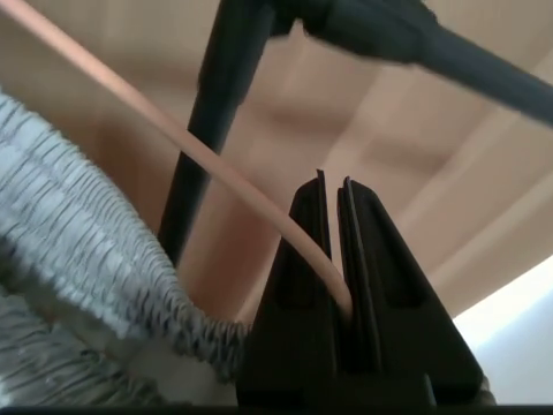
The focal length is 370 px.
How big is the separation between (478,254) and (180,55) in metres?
0.658

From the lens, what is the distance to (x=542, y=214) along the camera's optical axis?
2.065 feet

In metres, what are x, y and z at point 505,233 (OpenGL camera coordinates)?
(0.433, -0.049, -0.671)

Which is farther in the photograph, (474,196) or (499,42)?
(474,196)

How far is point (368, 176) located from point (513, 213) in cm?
29.8

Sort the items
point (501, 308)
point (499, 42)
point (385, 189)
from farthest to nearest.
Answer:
point (501, 308), point (385, 189), point (499, 42)

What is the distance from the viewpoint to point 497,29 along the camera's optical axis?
395mm

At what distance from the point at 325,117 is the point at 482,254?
19.15 inches

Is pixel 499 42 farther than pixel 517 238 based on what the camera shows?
No

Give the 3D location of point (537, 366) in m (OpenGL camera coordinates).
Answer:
(0.537, -0.327, -0.721)

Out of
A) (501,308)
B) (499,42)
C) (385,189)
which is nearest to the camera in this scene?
(499,42)

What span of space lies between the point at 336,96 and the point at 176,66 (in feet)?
0.592

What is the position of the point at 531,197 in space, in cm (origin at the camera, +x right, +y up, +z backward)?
(43.3, 1.7, -59.7)

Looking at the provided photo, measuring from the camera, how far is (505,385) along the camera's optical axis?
771 millimetres

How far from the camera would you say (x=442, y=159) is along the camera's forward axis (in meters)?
0.542

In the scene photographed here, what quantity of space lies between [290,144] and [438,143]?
220 mm

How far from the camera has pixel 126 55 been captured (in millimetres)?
338

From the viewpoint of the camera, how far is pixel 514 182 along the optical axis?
0.574 metres

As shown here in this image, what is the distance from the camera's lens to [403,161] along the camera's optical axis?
0.543 meters

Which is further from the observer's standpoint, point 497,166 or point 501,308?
point 501,308

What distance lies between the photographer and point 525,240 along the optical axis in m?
0.686

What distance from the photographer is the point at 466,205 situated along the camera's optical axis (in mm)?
617

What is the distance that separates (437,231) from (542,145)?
222 millimetres
